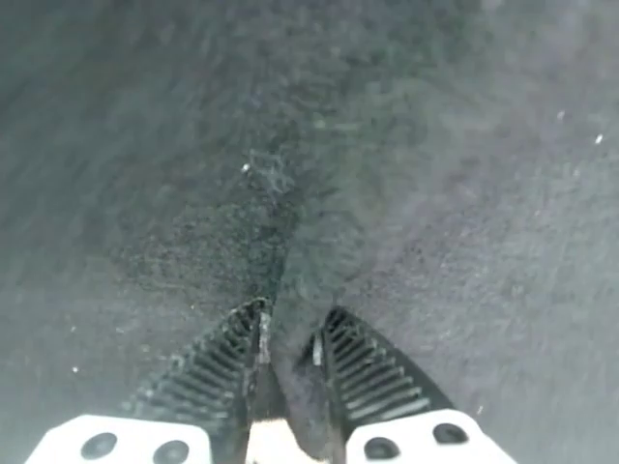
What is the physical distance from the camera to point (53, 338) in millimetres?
138

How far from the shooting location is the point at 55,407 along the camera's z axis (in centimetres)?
15.0

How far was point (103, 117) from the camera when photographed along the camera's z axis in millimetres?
110

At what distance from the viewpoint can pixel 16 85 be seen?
102 millimetres

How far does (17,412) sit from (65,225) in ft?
0.255

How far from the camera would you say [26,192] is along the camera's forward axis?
11.6cm

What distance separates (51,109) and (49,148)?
0.010 metres

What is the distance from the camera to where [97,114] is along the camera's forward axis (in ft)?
0.359

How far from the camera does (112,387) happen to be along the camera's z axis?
0.148 meters

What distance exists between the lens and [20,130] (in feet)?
0.353

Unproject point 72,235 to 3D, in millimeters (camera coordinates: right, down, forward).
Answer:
(-65, 3, 123)

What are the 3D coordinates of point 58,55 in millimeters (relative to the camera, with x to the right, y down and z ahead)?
(-56, -39, 101)

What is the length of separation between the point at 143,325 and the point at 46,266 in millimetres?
33

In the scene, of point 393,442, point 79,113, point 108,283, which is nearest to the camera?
point 393,442

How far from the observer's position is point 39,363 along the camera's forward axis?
0.142 m

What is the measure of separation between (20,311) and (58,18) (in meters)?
0.086

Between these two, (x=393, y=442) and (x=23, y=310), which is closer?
(x=393, y=442)

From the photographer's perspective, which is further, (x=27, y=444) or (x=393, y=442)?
(x=27, y=444)

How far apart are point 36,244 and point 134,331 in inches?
1.52

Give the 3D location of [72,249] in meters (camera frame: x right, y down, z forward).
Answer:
(-0.066, 0.007, 0.125)

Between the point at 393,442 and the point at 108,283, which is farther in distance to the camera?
the point at 108,283

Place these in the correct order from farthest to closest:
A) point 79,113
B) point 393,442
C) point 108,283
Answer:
1. point 108,283
2. point 79,113
3. point 393,442

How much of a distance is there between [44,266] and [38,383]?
47 millimetres
